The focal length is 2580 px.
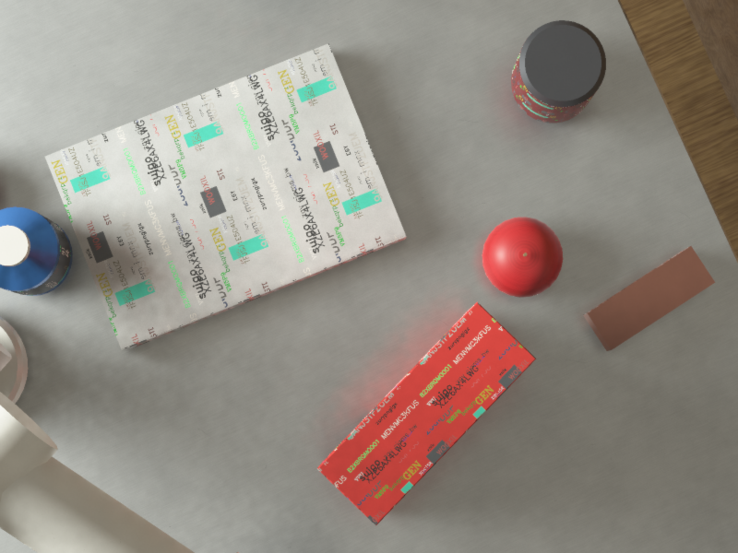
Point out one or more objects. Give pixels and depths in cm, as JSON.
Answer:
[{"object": "can", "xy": [558, 71], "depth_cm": 194.4}, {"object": "block", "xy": [648, 299], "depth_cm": 201.8}]

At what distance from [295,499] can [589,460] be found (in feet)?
0.776

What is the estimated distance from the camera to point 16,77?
81.40 inches

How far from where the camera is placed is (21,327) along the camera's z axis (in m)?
2.058

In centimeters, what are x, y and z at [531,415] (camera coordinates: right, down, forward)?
(13.0, 11.1, 205.4)

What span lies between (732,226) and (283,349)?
3.295 feet

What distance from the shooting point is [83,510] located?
1627 mm

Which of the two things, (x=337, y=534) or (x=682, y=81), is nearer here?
(x=337, y=534)

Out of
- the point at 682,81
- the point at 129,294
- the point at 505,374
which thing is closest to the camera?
the point at 505,374

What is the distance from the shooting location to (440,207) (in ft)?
6.765

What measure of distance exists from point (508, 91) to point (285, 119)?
182mm

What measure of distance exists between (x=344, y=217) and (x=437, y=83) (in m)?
0.136

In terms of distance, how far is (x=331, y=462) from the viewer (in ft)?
6.059

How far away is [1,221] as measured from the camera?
6.396 ft

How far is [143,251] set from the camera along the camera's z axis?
2031 millimetres

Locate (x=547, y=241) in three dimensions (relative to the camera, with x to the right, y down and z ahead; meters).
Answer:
(0.139, -0.028, 2.008)

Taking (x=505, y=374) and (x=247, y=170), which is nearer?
(x=505, y=374)

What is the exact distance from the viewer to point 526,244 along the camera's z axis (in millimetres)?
2002
